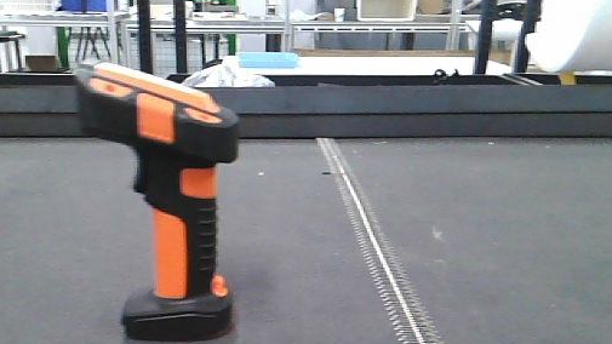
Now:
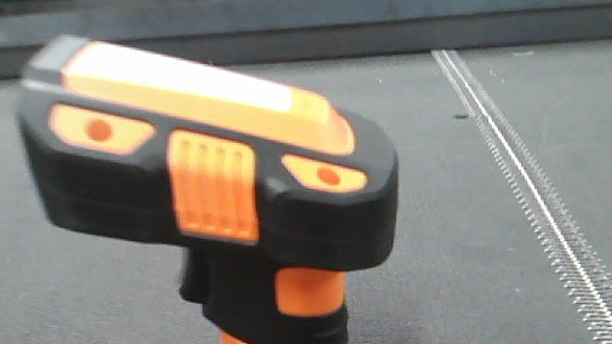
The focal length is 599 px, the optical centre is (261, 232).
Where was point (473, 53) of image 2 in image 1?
[345, 141]
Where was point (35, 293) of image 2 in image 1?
[20, 250]
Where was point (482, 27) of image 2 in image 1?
[352, 122]
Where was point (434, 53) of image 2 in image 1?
[318, 139]
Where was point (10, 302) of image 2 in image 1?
[2, 254]
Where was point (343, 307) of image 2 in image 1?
[214, 201]
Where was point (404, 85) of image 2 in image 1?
[292, 155]
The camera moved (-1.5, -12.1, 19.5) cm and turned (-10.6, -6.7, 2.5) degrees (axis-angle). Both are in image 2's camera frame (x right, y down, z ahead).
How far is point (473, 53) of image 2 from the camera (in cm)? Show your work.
Match in image 1: (345, 141)
Lens distortion: small
Without the rotation = (345, 141) rotated by (10.6, 6.7, -2.5) degrees = (417, 14)
Shift in x = 417 - 473 = -56 px
Pixels from centre = 417 - 261 = 156 px
Depth = (focal length × move right - pixels from centre × move ahead) / shift = (599 × (-1.5) - 156 × 19.5) / (-56) = (-898.5 - 3042) / (-56) = -3940.5 / (-56) = 70.4 cm
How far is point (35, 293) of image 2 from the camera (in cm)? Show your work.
Match in image 1: (20, 250)
Lens distortion: small
Without the rotation = (20, 250) rotated by (10.6, 6.7, -2.5) degrees = (95, 149)
Shift in y = 149 - 293 = -144 px
Pixels from centre = 149 - 232 = -83 px
Depth = (focal length × move down - pixels from centre × move ahead) / shift = (599 × (-12.1) - (-83) × 19.5) / (-144) = (-7247.9 - (-1618.5)) / (-144) = -5629.4 / (-144) = 39.1 cm
